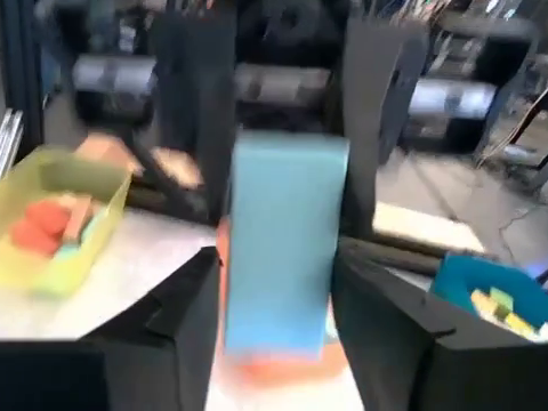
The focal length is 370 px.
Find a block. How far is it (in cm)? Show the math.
Location: (288, 166)
Endpoints: (231, 242), (334, 248)
Apparent size = √((334 - 231)² + (248 - 242)²) = 103 px
True size ≈ 2.7 cm
Distance from the camera = focal length × true size / apparent size = 370 × 2.7 / 103 = 9.7 cm
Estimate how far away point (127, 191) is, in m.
0.48
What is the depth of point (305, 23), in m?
0.13
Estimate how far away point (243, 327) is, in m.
0.10
